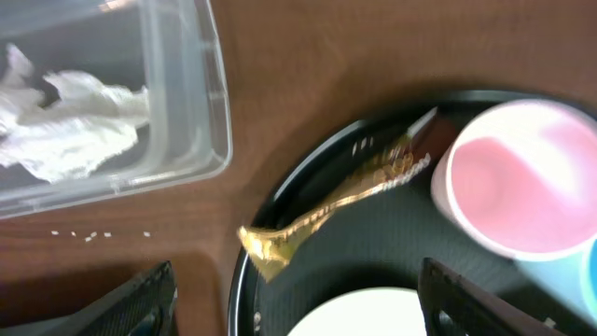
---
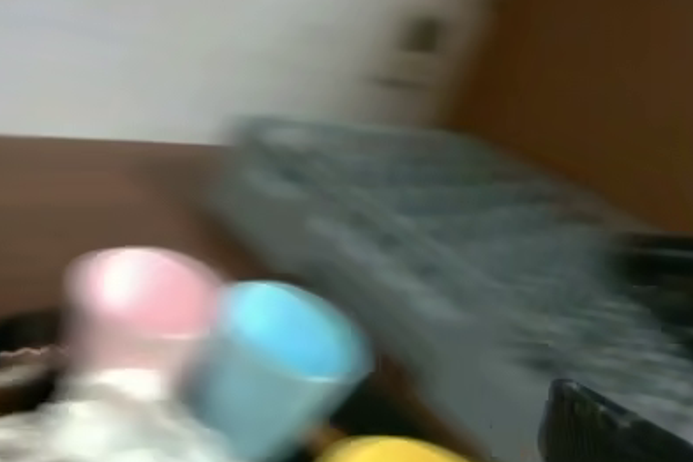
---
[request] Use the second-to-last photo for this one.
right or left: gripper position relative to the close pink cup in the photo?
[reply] left
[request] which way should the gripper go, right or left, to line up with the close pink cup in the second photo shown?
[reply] left
